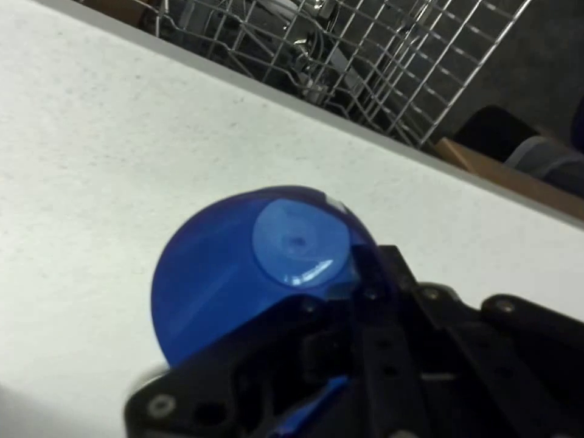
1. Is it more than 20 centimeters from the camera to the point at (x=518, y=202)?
Yes
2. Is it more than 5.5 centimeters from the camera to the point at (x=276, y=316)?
Yes
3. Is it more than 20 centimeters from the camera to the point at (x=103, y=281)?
Yes
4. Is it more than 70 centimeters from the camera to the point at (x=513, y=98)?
Yes
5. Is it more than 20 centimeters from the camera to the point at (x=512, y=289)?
Yes
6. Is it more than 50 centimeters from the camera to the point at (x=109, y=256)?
No
